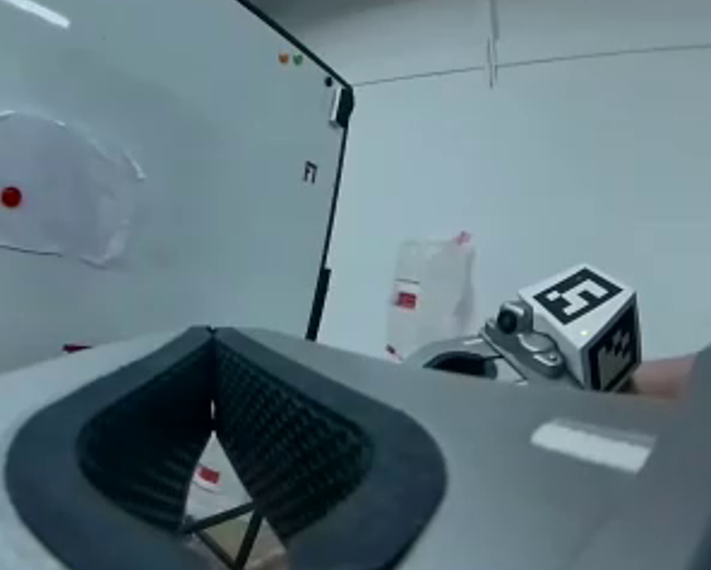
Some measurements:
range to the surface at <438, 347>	0.31 m
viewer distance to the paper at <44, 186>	0.41 m
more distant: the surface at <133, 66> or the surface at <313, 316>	The surface at <313, 316>
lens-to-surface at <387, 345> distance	1.58 m
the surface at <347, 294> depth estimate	1.84 m
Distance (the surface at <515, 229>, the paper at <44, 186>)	1.65 m
